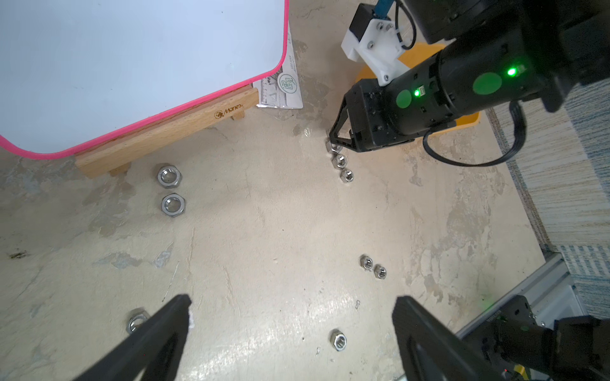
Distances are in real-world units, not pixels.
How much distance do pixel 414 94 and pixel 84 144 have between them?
0.297 meters

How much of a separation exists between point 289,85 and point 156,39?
193 mm

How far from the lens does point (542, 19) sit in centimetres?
11.6

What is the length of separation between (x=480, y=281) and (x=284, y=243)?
39.0 cm

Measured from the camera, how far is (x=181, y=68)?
0.666ft

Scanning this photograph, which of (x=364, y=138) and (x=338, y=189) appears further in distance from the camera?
(x=338, y=189)

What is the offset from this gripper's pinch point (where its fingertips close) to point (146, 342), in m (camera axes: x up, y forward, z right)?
(0.002, -0.026, -0.049)

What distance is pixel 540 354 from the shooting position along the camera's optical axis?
1.044ft

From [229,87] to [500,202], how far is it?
59.6 cm

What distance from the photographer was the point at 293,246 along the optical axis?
0.956 ft

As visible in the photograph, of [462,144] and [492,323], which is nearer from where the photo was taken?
[492,323]

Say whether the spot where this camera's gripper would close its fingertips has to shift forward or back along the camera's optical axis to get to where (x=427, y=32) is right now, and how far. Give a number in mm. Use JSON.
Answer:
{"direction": "forward", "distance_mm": 49}

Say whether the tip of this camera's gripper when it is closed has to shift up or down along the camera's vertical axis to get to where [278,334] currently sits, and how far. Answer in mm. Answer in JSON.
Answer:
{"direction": "down", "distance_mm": 121}

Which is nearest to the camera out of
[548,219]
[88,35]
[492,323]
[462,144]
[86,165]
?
[88,35]

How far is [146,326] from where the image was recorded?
75 millimetres

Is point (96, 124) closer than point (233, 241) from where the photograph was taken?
Yes

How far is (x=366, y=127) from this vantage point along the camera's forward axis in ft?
0.723

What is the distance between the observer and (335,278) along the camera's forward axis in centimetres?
30.3

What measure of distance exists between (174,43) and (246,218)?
18.6 cm

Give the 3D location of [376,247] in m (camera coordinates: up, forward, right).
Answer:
(-0.092, 0.337, 0.125)

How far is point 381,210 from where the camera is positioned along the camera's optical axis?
356 mm

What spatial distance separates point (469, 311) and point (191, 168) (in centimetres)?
50.3

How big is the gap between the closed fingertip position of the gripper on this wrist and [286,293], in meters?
0.198

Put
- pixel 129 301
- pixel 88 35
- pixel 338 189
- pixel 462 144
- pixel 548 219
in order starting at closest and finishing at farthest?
pixel 88 35 < pixel 129 301 < pixel 338 189 < pixel 462 144 < pixel 548 219

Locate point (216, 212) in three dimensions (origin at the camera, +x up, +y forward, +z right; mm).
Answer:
(-32, 267, -100)

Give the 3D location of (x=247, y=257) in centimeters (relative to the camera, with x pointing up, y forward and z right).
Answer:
(-8.4, 26.8, -6.3)

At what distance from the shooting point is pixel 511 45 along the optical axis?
0.414ft
